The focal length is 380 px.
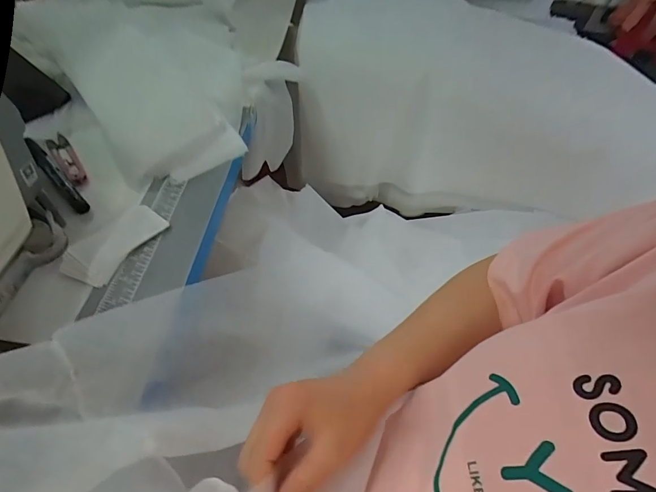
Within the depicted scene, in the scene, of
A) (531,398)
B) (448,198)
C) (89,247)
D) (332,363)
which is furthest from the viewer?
(448,198)

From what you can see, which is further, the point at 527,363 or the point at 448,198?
the point at 448,198

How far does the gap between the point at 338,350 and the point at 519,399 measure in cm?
28.8

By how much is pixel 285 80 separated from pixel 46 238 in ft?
1.446

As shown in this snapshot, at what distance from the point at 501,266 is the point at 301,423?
0.233 metres

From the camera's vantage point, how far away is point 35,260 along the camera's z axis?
35.0 centimetres

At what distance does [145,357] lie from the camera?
0.296 meters

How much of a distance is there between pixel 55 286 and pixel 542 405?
396 mm

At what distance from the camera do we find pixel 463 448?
22.0 cm

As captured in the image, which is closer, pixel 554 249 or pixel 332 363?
pixel 554 249

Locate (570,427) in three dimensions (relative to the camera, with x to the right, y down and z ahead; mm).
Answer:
(123, 92, 192)

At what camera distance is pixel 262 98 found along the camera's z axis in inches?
23.35

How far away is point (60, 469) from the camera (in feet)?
0.683

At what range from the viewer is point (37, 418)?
23.5 cm

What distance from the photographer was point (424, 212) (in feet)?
3.771

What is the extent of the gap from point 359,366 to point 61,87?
0.526 meters

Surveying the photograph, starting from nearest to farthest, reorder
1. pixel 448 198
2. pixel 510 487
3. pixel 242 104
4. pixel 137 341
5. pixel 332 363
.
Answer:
pixel 510 487 < pixel 137 341 < pixel 332 363 < pixel 242 104 < pixel 448 198

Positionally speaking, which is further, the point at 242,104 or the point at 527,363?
the point at 242,104

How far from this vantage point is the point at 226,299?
0.411 m

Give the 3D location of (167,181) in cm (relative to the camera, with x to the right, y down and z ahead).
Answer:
(-18.6, -7.5, 43.6)

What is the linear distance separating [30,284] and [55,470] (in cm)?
20.3

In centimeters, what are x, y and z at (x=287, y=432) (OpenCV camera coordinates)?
(-2.6, 12.2, 24.6)

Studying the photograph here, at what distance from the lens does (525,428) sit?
0.667 feet
